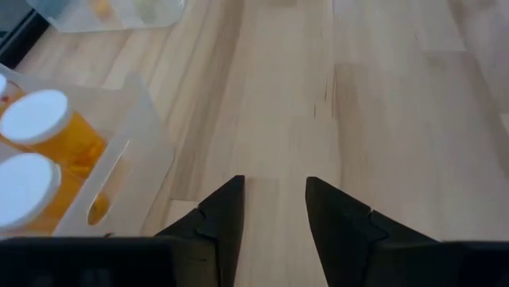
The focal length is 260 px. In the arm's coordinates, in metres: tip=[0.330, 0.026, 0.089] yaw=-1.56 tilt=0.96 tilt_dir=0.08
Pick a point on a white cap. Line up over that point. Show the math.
White cap: at (30, 175)
Going straight down, the gripper lands at: (284, 250)
Error right in the image ≈ -0.156 m
Error up in the image ≈ 0.030 m
Image right, in the arm's axes = (cos(yaw), sin(yaw)) = (cos(-1.56), sin(-1.56)) = (0.011, -1.000)
Image up, in the arm's axes = (-sin(yaw), cos(yaw)) = (1.000, 0.011)
Move = error right × image right + error up × image up = -0.156 × (0.011, -1.000) + 0.030 × (1.000, 0.011) = (0.028, 0.156) m
Goal = tip + move = (0.330, 0.026) + (0.028, 0.156) = (0.358, 0.182) m
Distance to move = √(0.028² + 0.156²) = 0.158 m
Lined up to begin with (within 0.02 m)? 0.158 ≥ 0.02, so no
